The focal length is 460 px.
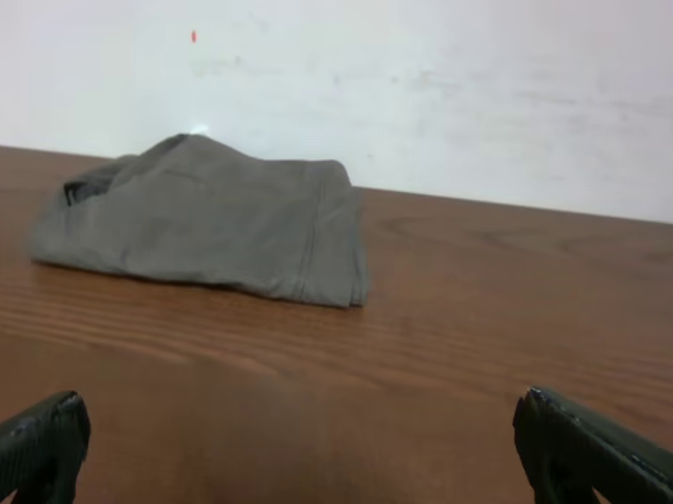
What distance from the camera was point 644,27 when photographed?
0.505m

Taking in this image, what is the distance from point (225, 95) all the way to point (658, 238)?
0.560 metres

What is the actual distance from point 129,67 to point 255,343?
399mm

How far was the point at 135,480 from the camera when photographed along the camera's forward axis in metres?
0.241

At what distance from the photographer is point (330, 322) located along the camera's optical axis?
0.374 meters

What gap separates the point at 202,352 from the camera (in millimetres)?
327

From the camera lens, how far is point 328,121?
562mm

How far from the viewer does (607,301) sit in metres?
0.451

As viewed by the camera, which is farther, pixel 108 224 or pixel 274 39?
pixel 274 39

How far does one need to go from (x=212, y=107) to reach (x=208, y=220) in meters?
0.204

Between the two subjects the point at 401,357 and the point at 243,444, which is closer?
the point at 243,444

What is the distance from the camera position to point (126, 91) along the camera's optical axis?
21.60 inches

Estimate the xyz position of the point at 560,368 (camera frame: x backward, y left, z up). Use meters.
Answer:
(-0.362, -0.171, -0.090)

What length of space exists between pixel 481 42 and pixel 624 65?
0.160 m

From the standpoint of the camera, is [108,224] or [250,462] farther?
[108,224]

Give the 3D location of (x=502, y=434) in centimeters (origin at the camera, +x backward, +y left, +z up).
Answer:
(-30.3, -10.7, -11.9)

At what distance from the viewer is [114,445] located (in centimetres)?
25.6
